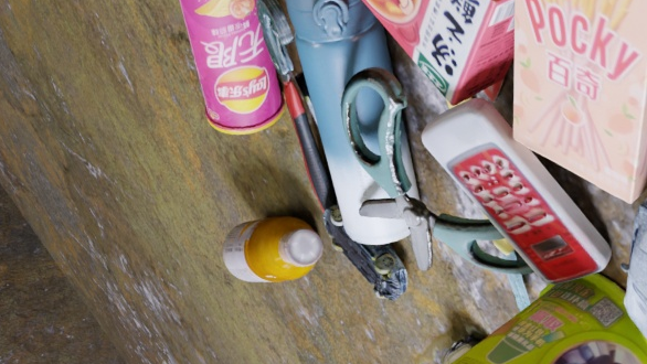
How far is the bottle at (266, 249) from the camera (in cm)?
105.5
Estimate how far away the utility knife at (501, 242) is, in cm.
69.2
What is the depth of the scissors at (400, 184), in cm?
68.0
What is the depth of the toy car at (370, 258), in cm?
89.9
